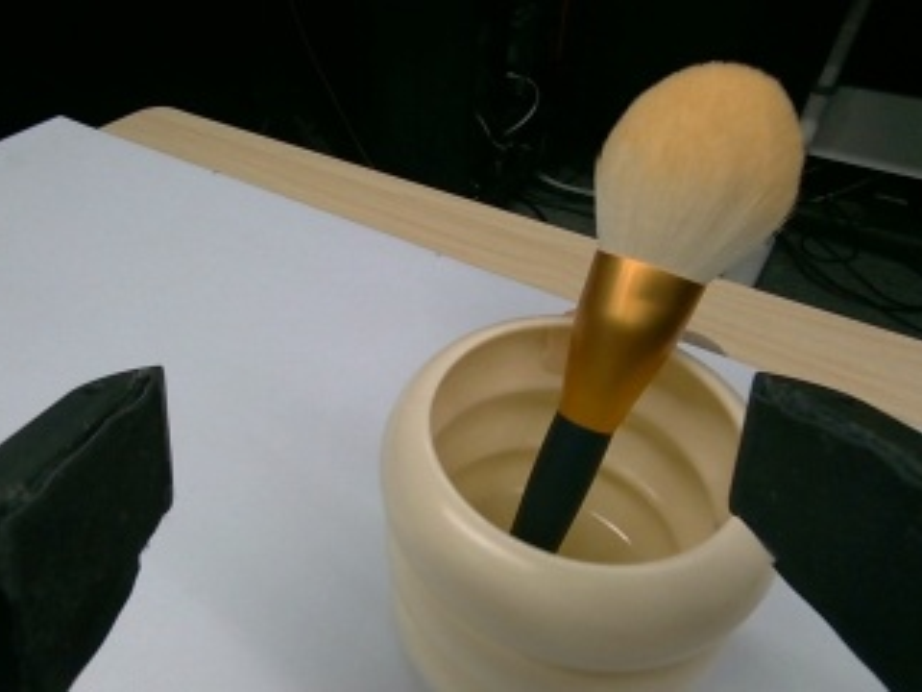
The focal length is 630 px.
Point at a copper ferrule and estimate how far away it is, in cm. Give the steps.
Location: (638, 301)
Endpoints: (592, 427), (651, 267)
Apparent span = sqrt((651 - 592)^2 + (427 - 267)^2) = 171 px
Real span: about 4.5 cm
Depth = focal length * real span / apparent span = 630 * 4.5 / 171 = 16.6 cm
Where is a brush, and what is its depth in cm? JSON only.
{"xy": [701, 160], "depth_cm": 14.6}
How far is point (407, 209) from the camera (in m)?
0.46
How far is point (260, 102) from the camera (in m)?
1.36
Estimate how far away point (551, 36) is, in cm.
151.4
